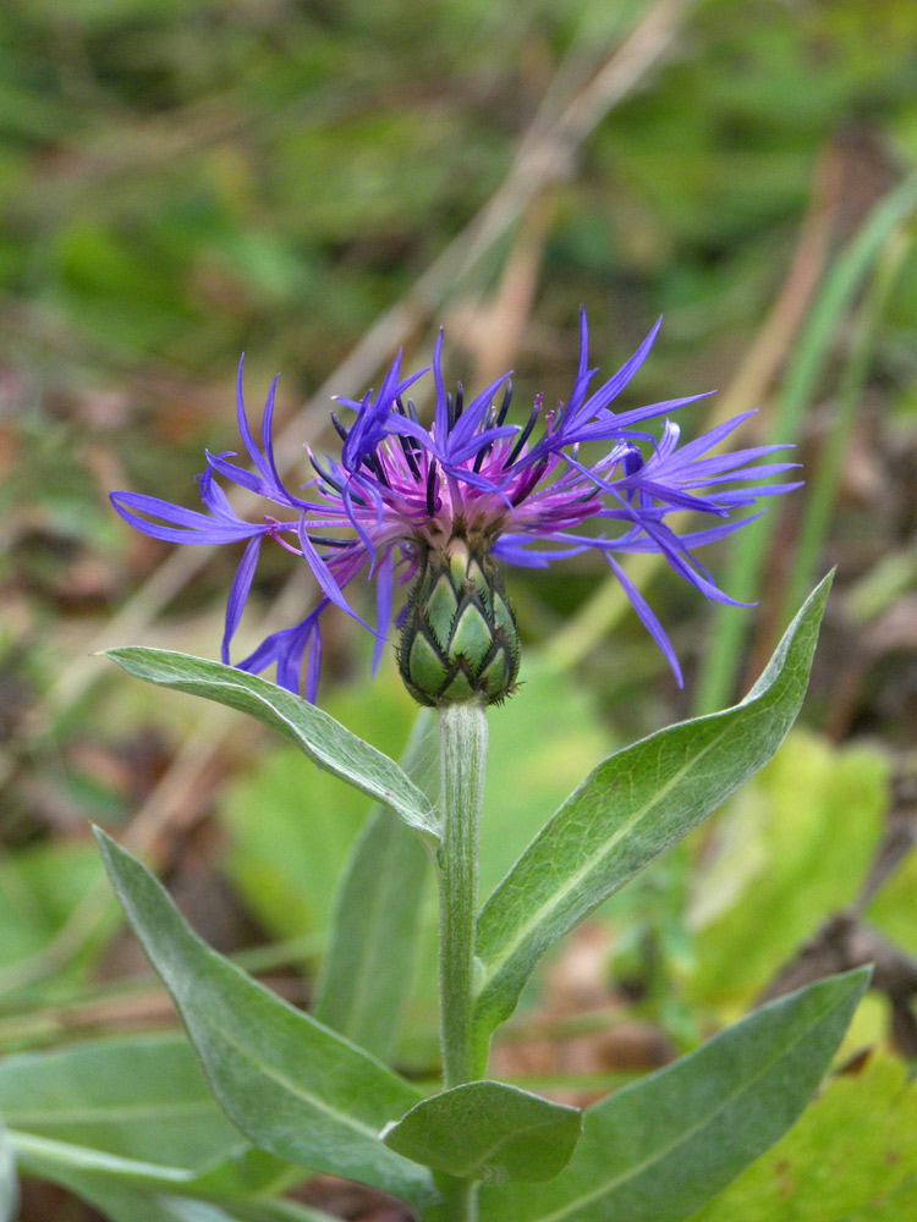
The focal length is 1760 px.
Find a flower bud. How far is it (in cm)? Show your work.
Position in the image: (459, 631)
Endpoints: (457, 539), (460, 700)
Apparent size = √((460 - 457)² + (700 - 539)²) = 161 px
Real size ≈ 1.5 cm
Distance from the camera = focal length × real size / apparent size = 1760 × 1.5 / 161 = 16.4 cm
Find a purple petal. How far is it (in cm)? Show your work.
Position in the image: (647, 618)
Endpoints: (608, 555), (684, 686)
Apparent size = √((684 - 608)² + (686 - 555)²) = 151 px
Real size ≈ 1.4 cm
Distance from the camera = focal length × real size / apparent size = 1760 × 1.4 / 151 = 16.3 cm
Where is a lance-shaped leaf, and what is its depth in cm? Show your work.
Position in the image: (633, 819)
Endpoints: (479, 984), (828, 588)
Apparent size = √((828 - 479)² + (984 - 588)²) = 528 px
Real size ≈ 4.8 cm
Distance from the camera = focal length × real size / apparent size = 1760 × 4.8 / 528 = 16.0 cm
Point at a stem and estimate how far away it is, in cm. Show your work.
Position in the image: (460, 876)
Endpoints: (456, 1085), (464, 704)
Apparent size = √((464 - 456)² + (1085 - 704)²) = 381 px
Real size ≈ 3.4 cm
Distance from the camera = focal length × real size / apparent size = 1760 × 3.4 / 381 = 15.7 cm
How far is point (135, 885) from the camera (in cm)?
16.2
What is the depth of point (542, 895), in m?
0.161
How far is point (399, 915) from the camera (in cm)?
18.9
